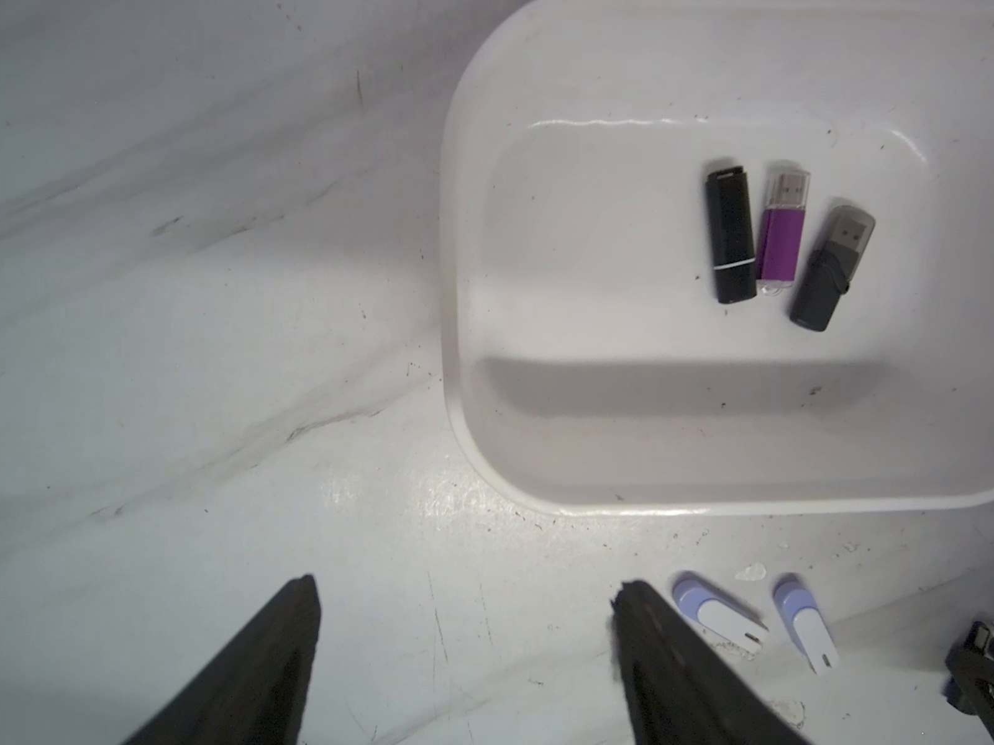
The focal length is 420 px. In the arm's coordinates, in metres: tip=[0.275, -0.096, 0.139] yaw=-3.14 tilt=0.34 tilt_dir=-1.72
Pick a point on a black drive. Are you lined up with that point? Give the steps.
Black drive: at (732, 234)
Spot straight below the gripper: (462, 436)
Error right in the picture ≈ 0.125 m
Error up in the picture ≈ 0.094 m
Picture right, in the arm's axes = (cos(yaw), sin(yaw)) = (cos(-3.14), sin(-3.14)) = (-1.000, -0.002)
Picture up, in the arm's axes = (-sin(yaw), cos(yaw)) = (0.002, -1.000)
Move = error right · picture right + error up · picture up = 0.125 · (-1.000, -0.002) + 0.094 · (0.002, -1.000) = (-0.125, -0.094) m
Target = tip + move = (0.275, -0.096) + (-0.125, -0.094) = (0.150, -0.190) m
Length of the move = √((-0.125)² + (-0.094)²) = 0.156 m
Lined up (within 0.02 m)? 0.156 ≥ 0.02, so no
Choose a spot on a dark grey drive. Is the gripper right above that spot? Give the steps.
Dark grey drive: at (832, 269)
Spot straight below the gripper: (462, 436)
Error right in the picture ≈ 0.176 m
Error up in the picture ≈ 0.079 m
Picture right, in the arm's axes = (cos(yaw), sin(yaw)) = (cos(-3.14), sin(-3.14)) = (-1.000, -0.002)
Picture up, in the arm's axes = (-sin(yaw), cos(yaw)) = (0.002, -1.000)
Move = error right · picture right + error up · picture up = 0.176 · (-1.000, -0.002) + 0.079 · (0.002, -1.000) = (-0.176, -0.079) m
Target = tip + move = (0.275, -0.096) + (-0.176, -0.079) = (0.099, -0.175) m
Length of the move = √((-0.176)² + (-0.079)²) = 0.193 m
Lined up (within 0.02 m)? 0.193 ≥ 0.02, so no
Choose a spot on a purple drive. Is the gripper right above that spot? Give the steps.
Purple drive: at (781, 234)
Spot straight below the gripper: (462, 436)
Error right in the picture ≈ 0.150 m
Error up in the picture ≈ 0.094 m
Picture right, in the arm's axes = (cos(yaw), sin(yaw)) = (cos(-3.14), sin(-3.14)) = (-1.000, -0.002)
Picture up, in the arm's axes = (-sin(yaw), cos(yaw)) = (0.002, -1.000)
Move = error right · picture right + error up · picture up = 0.150 · (-1.000, -0.002) + 0.094 · (0.002, -1.000) = (-0.150, -0.094) m
Target = tip + move = (0.275, -0.096) + (-0.150, -0.094) = (0.125, -0.190) m
Length of the move = √((-0.150)² + (-0.094)²) = 0.177 m
Lined up (within 0.02 m)? 0.177 ≥ 0.02, so no
